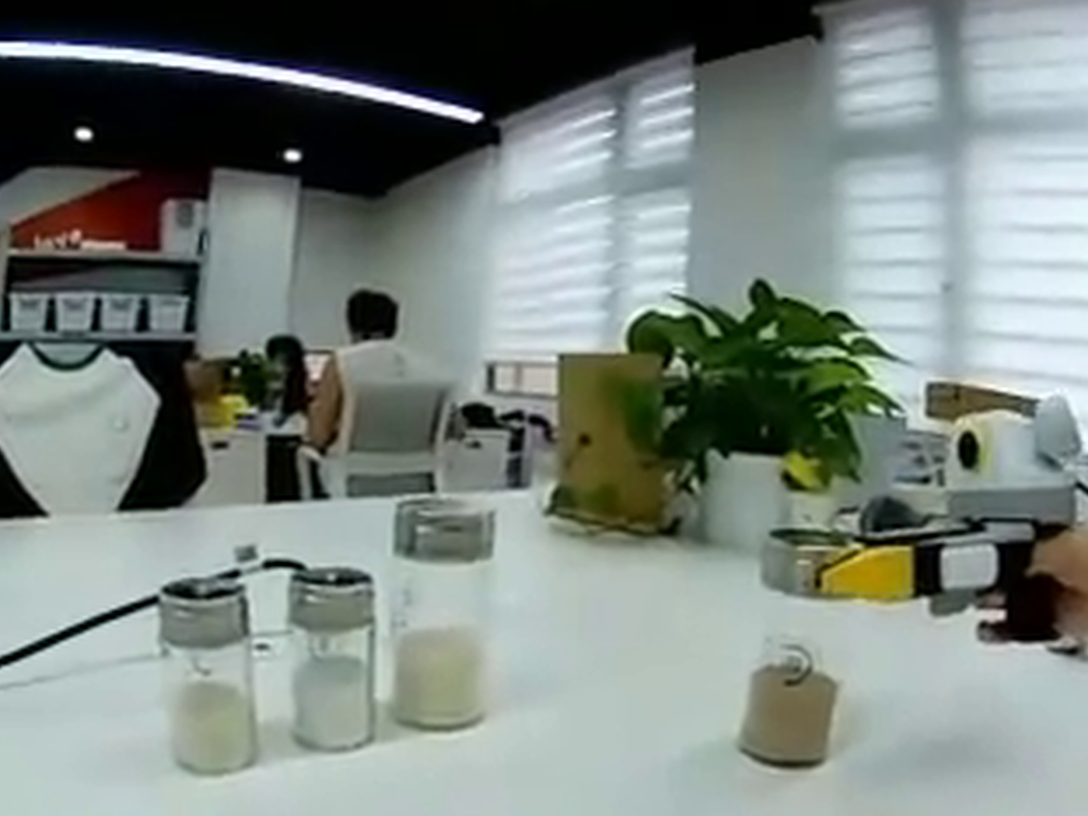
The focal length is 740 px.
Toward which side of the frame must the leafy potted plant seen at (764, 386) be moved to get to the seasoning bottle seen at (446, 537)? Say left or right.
Left
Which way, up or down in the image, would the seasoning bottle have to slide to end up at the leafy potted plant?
Up
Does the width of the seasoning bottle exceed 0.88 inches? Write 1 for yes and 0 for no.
1
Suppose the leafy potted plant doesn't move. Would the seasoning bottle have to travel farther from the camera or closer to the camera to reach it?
Farther
